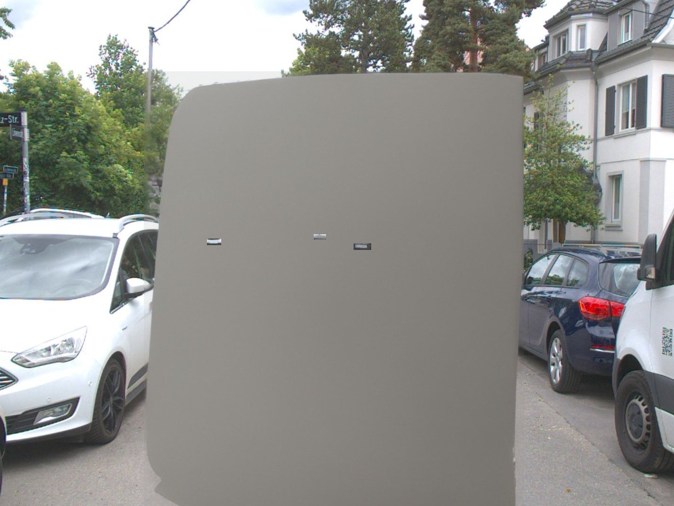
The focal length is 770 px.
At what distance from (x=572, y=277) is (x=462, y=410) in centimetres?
232

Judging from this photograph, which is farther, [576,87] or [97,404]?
[576,87]

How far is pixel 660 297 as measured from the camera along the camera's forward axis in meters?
5.08

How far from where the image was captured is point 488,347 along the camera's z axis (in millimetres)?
11018

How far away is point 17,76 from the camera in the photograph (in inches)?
1117

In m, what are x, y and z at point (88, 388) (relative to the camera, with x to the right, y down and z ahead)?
(-1.73, 0.90, 5.45)

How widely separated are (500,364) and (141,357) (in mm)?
4845

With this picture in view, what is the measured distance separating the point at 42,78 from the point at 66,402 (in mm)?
25182

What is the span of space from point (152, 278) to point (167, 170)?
2649 cm

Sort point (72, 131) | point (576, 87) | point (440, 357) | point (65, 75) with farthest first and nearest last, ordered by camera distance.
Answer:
point (576, 87)
point (65, 75)
point (72, 131)
point (440, 357)

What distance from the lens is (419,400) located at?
7391 millimetres

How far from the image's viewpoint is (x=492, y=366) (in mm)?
9534

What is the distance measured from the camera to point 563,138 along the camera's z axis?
31361 mm

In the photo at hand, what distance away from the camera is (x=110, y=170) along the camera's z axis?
27.8 m

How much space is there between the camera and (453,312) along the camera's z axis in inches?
618

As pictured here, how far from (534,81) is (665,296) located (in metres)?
29.6

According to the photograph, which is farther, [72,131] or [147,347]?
[72,131]

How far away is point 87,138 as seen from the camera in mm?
27625

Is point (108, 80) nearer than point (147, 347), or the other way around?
point (147, 347)

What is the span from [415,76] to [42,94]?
1463cm

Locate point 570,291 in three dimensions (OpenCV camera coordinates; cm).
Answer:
(249, 39, 811)

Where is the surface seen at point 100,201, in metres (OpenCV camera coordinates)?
(-8.55, -1.77, 28.12)

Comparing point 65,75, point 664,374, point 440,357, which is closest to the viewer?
point 664,374
